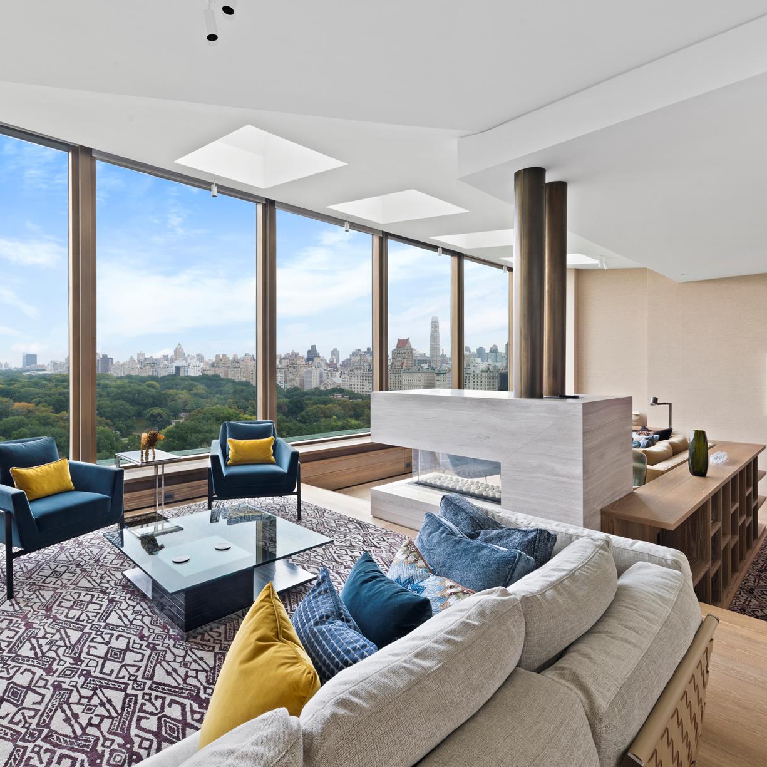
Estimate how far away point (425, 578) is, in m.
1.642
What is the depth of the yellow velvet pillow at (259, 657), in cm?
101.5
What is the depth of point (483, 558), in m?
1.658
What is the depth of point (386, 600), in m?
1.337
